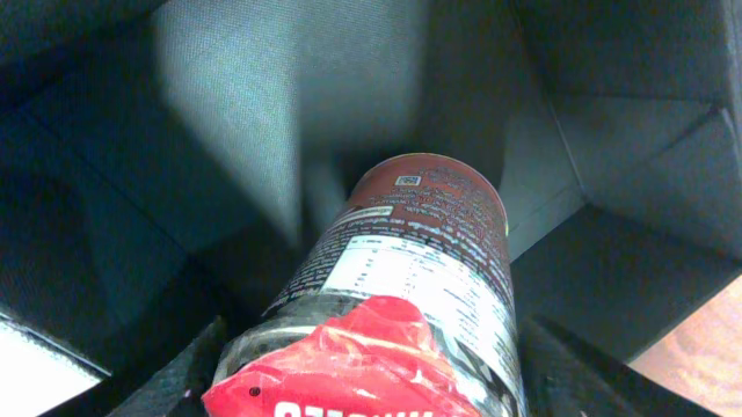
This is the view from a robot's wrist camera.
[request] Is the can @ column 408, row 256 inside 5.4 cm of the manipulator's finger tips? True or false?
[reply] True.
